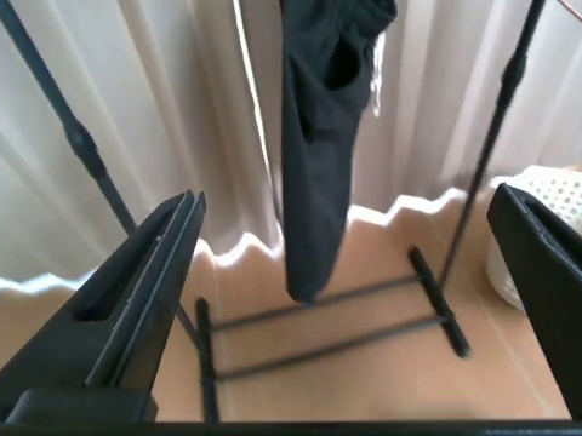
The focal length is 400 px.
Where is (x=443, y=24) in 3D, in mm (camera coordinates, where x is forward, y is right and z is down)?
(1048, 412, -524)

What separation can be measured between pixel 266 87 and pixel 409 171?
0.713 metres

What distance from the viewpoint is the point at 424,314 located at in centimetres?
129.1

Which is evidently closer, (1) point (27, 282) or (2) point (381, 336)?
(2) point (381, 336)

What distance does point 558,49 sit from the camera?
3.778ft

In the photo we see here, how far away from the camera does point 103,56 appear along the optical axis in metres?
0.948

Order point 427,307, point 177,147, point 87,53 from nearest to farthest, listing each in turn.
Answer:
point 87,53 → point 177,147 → point 427,307

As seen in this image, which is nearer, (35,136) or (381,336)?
(35,136)

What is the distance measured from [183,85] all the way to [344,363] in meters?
0.915

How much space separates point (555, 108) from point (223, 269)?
4.345 feet

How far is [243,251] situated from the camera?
1527mm

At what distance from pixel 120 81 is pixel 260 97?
0.336 metres

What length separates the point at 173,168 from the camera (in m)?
1.179

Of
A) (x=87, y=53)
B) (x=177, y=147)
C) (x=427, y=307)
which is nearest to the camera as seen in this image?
(x=87, y=53)

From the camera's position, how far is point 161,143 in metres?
1.110

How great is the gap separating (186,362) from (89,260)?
0.513 metres

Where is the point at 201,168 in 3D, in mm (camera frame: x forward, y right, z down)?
(1170, -255, -142)

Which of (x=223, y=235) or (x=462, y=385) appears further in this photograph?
(x=223, y=235)

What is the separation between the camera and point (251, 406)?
116.8 cm

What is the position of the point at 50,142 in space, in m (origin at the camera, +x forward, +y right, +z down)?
(1.082, -0.630, -0.199)

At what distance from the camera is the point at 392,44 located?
103.4 centimetres

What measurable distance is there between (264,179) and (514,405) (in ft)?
3.180

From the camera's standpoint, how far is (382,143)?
1.290 metres
